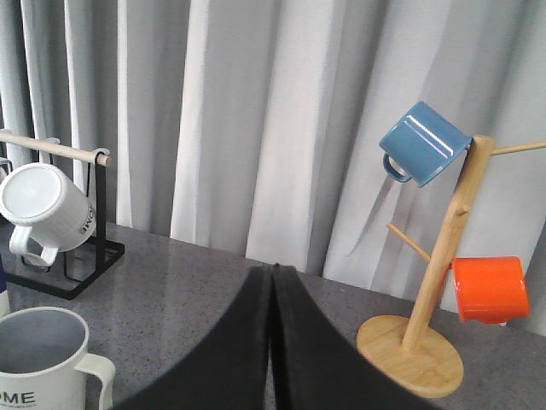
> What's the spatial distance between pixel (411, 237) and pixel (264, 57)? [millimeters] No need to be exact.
342 mm.
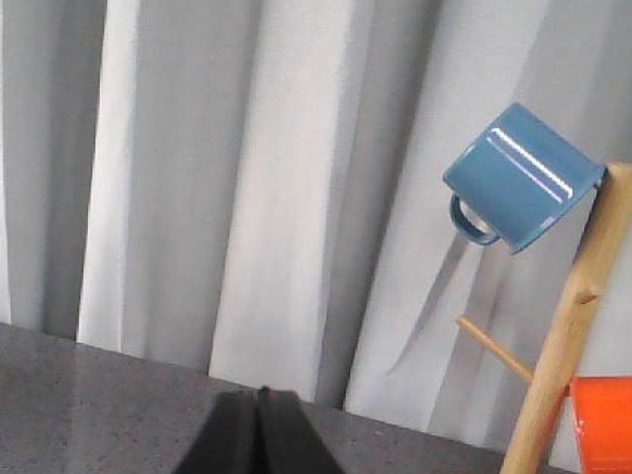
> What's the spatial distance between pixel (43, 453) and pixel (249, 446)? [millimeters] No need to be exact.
499 mm.
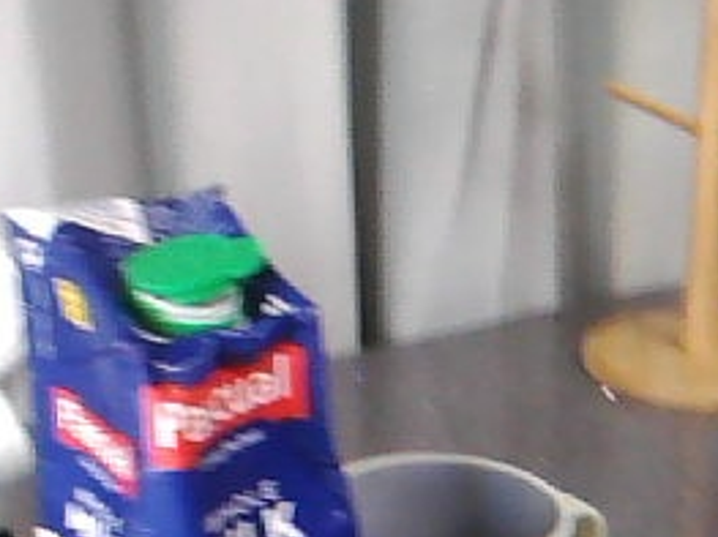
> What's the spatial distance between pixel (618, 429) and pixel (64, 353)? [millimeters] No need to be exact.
407 mm.
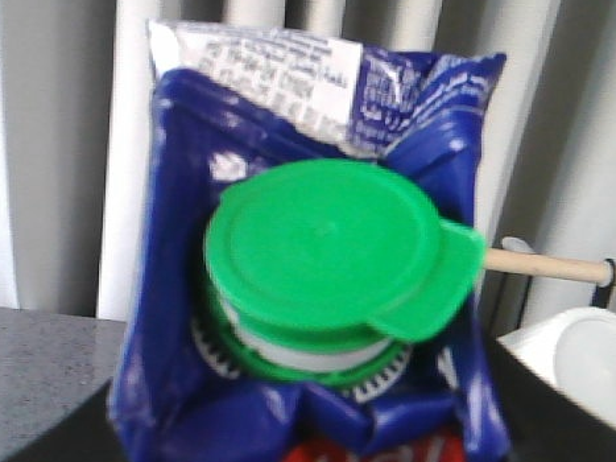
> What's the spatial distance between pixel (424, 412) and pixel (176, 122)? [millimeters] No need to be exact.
47 mm.
